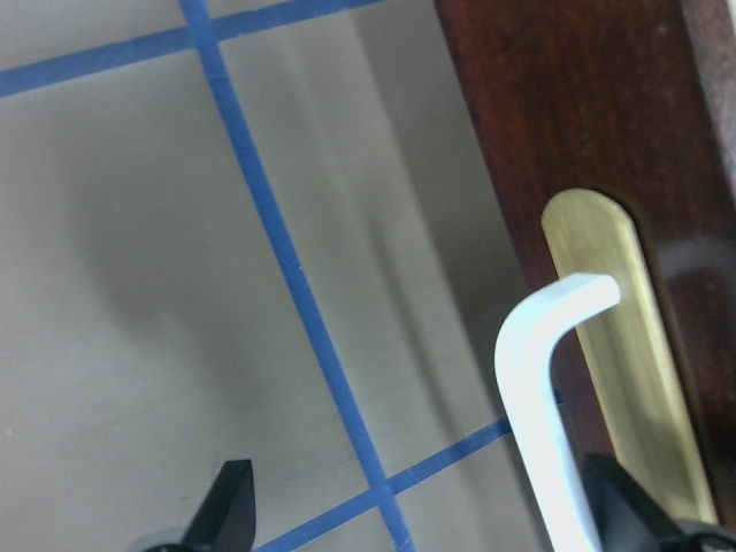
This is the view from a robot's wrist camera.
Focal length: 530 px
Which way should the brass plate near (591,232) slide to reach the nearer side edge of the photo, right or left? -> right
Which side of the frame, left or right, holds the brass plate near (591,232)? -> right
